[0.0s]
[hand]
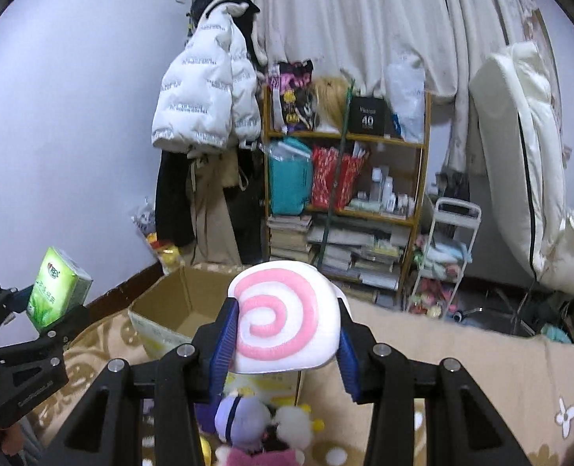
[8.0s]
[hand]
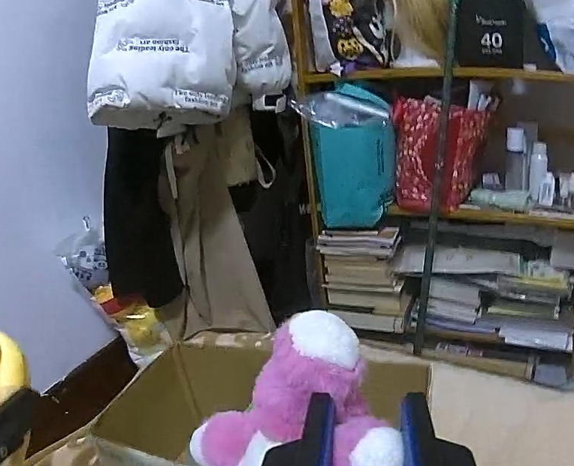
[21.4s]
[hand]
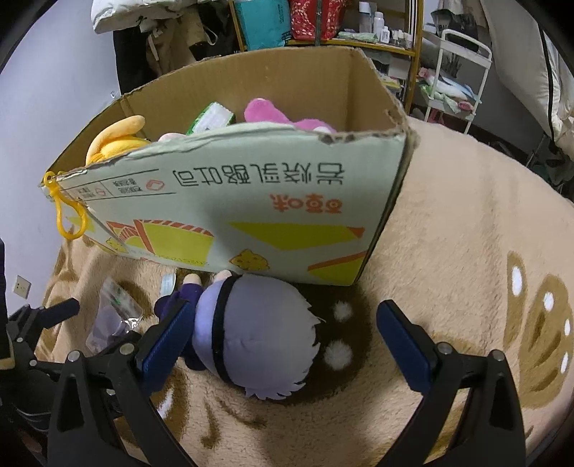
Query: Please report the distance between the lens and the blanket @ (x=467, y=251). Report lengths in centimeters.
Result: about 14.5 centimeters
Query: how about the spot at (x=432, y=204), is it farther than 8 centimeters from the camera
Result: yes
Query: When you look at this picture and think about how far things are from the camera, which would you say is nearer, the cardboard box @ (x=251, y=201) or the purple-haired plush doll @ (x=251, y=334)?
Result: the cardboard box
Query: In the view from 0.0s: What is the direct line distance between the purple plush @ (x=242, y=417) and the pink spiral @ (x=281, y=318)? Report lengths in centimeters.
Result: about 22.0 centimeters
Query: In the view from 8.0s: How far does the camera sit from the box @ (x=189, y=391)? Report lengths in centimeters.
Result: about 44.5 centimeters
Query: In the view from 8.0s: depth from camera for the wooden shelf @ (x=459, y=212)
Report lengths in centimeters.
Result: about 99.9 centimeters
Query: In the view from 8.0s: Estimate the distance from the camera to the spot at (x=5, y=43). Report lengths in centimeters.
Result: about 98.0 centimeters
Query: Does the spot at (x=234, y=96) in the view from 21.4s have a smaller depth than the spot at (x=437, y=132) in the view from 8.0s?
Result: yes
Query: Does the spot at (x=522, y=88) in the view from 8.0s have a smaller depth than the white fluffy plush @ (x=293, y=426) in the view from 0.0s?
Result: no
